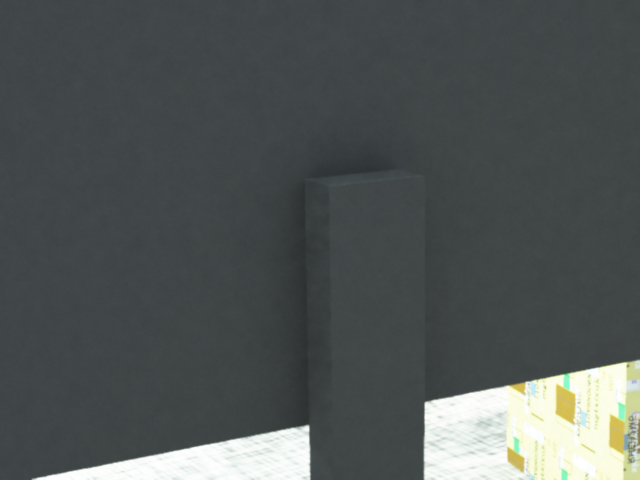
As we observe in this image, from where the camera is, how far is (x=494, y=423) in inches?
47.66

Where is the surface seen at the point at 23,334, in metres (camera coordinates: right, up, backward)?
(-0.137, -0.044, -0.680)

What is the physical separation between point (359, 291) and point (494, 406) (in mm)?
548

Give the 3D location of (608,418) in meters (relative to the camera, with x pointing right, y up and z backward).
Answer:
(0.192, -0.119, -0.978)

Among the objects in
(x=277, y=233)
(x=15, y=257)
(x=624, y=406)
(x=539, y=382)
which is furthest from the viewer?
(x=539, y=382)

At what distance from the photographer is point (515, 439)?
3.633 ft

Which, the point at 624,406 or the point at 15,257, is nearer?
the point at 15,257

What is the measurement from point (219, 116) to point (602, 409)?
0.403 m

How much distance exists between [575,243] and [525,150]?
66mm

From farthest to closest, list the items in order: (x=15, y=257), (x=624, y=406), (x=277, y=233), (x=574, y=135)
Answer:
(x=624, y=406)
(x=574, y=135)
(x=277, y=233)
(x=15, y=257)

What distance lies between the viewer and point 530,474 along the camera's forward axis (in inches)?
42.90

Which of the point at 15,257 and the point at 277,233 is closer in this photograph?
the point at 15,257

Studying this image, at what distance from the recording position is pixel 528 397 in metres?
1.082

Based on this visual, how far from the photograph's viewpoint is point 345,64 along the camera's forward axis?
73.6cm

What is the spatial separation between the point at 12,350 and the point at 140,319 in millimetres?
64

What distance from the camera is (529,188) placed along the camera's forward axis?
0.805 m

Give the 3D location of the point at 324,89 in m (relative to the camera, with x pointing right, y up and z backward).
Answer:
(0.002, 0.075, -0.733)

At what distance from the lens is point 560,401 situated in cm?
103.7

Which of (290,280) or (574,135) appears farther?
(574,135)

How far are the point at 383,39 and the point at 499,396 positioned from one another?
0.598 meters

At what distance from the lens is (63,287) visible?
2.247 ft

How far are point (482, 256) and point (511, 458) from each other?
0.359 metres

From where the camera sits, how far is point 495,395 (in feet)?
4.204
